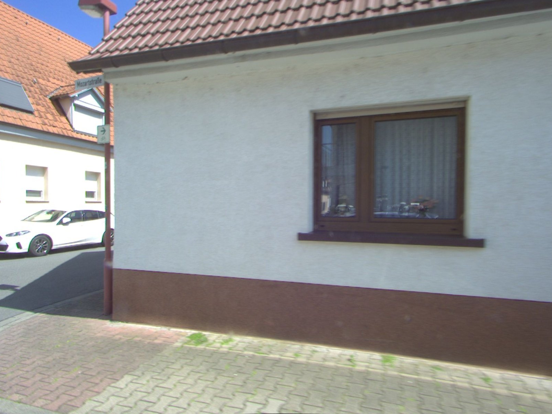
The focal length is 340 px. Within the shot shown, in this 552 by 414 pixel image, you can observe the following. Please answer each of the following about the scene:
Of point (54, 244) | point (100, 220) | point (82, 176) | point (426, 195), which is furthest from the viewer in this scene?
point (82, 176)

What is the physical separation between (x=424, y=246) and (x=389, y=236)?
41 centimetres

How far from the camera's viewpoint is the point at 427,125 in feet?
12.4

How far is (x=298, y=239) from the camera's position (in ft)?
12.2

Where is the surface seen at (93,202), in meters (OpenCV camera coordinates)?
(-8.19, -0.20, 15.44)

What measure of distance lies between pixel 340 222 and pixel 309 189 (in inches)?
20.1

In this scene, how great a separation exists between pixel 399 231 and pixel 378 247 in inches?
12.6

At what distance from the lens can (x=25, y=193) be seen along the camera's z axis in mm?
12669

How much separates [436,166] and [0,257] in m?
12.6

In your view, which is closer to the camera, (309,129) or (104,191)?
(309,129)

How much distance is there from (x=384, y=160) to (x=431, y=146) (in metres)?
0.52

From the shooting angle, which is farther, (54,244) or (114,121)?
(54,244)

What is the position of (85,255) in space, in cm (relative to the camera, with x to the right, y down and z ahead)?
(-581, 142, 1045)

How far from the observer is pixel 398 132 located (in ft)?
12.6

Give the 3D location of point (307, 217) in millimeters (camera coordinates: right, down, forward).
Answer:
(354, 108, 3705)

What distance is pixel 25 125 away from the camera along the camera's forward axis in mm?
12463

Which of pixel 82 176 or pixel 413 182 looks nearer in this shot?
pixel 413 182

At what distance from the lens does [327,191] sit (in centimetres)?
418

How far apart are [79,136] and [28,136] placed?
6.93 feet

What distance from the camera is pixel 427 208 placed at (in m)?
3.61

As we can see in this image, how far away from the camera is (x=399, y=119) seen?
3.58 meters

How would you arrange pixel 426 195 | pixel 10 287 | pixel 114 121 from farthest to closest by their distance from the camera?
1. pixel 10 287
2. pixel 114 121
3. pixel 426 195

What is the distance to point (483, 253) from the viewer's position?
10.3 ft
